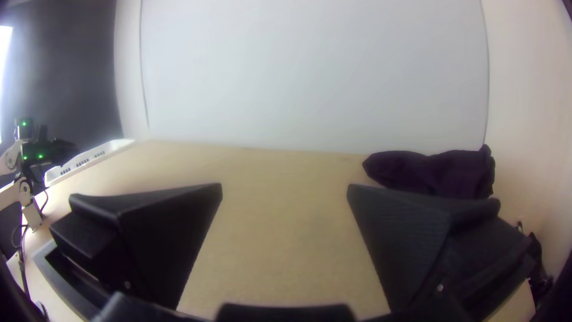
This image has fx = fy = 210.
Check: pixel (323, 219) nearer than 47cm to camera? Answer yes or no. Yes.
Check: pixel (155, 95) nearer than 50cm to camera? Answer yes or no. No.
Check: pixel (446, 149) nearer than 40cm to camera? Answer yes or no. No.
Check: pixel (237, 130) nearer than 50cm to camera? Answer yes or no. No.
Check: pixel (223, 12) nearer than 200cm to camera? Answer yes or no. Yes.
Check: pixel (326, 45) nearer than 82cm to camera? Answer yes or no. Yes.
